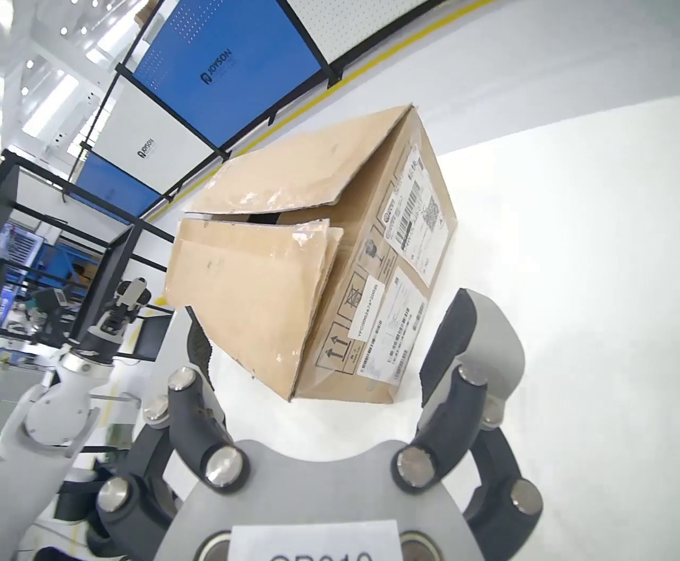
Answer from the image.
Which of these two is further from the camera: the point at (x=367, y=16), the white table at (x=558, y=185)? Format: JSON
Answer:
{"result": "point at (x=367, y=16)"}
Quick one: depth of the point at (x=377, y=441), in cm? Format: JSON
Answer:
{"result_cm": 28}
Judging from the image, how far is the white table at (x=558, y=185) from the point at (x=576, y=306), in cm? Format: JSON
Answer:
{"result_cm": 13}
